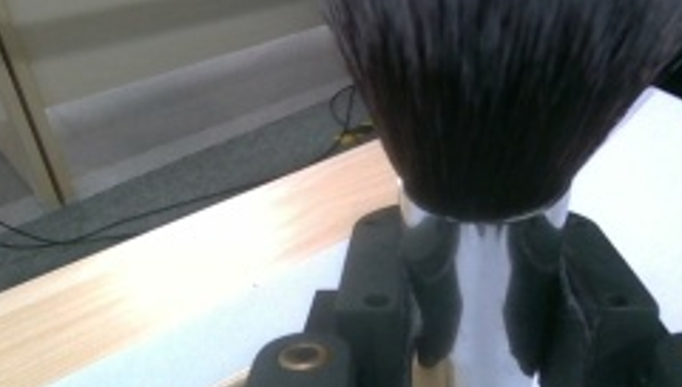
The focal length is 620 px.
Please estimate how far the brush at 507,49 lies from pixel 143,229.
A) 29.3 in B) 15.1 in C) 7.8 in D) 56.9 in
D
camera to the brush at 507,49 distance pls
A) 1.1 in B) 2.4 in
B
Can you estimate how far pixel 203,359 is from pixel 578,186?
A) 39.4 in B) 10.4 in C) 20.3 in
B
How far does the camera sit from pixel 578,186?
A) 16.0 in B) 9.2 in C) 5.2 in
A
